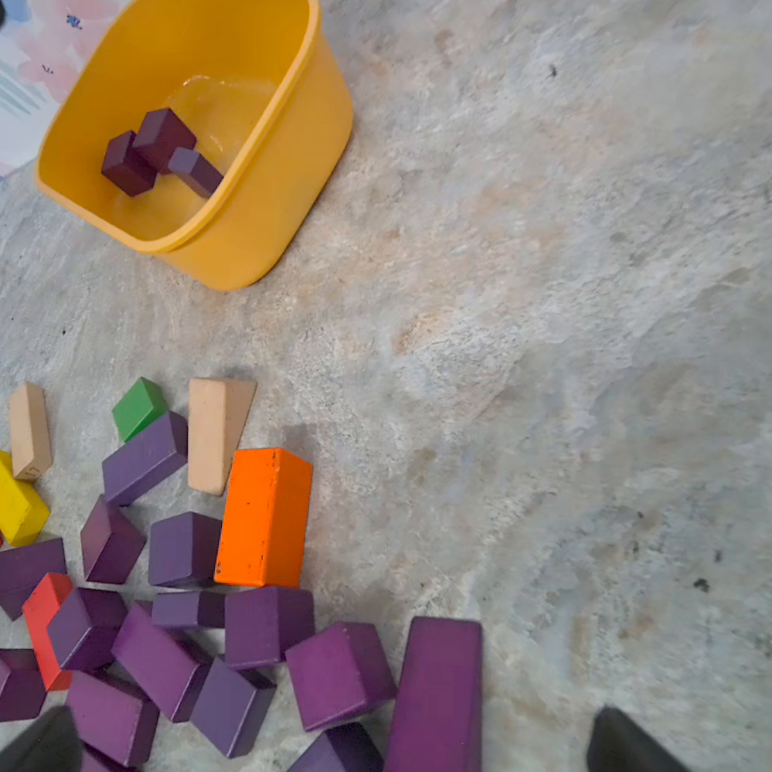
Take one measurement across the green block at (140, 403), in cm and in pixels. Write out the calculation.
Physical span ~ 3.7 cm
Edge pixels: (115, 423), (161, 389)
Span in the image = sqrt((161 - 115)**2 + (423 - 389)**2) = 57 px
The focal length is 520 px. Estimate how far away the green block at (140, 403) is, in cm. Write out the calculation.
Distance from the camera = focal length * physical span / span in the image = 520 * 3.7 / 57 = 33.8 cm
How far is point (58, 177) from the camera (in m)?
0.401
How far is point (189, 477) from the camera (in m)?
0.322
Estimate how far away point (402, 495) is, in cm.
25.4
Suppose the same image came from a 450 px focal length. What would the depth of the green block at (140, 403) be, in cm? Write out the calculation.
Distance from the camera = focal length * physical span / span in the image = 450 * 3.7 / 57 = 29.2 cm
